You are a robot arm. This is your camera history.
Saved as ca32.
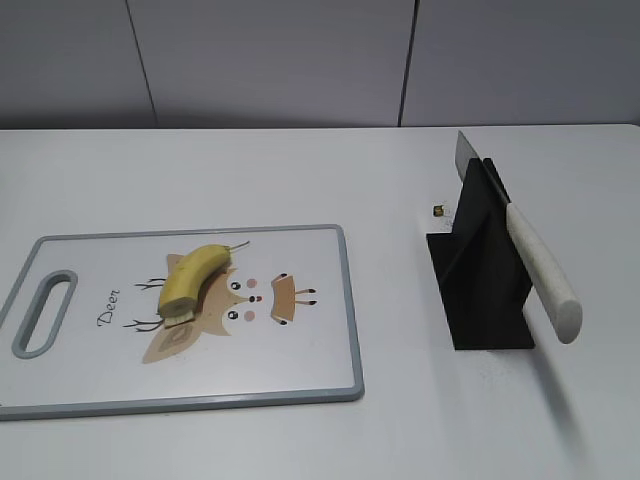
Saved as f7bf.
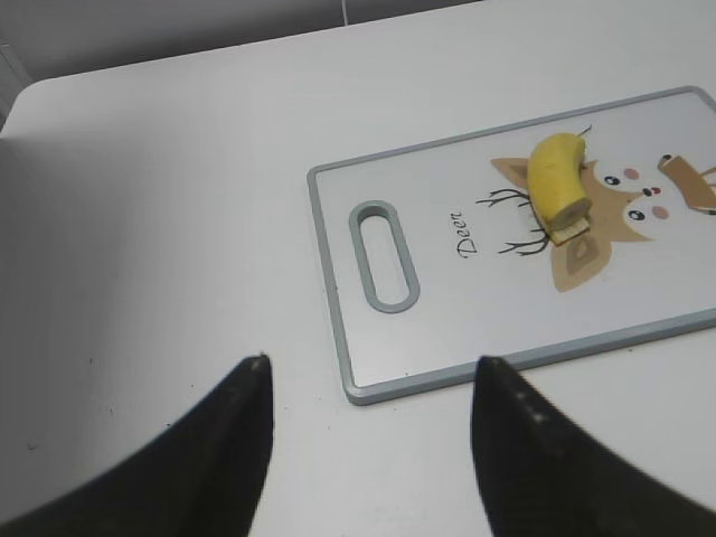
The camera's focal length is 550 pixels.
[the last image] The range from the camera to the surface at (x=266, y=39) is 654 millimetres.
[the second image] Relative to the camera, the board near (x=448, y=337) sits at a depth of 364 millimetres.
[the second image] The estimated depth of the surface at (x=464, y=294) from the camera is 383 millimetres.
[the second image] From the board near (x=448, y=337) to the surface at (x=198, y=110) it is 348 millimetres.
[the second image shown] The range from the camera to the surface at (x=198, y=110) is 549 millimetres.
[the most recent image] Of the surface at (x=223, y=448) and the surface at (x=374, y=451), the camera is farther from the surface at (x=374, y=451).
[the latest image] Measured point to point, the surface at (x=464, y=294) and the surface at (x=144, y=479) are 326 millimetres apart.
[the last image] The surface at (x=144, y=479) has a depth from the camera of 73 millimetres.
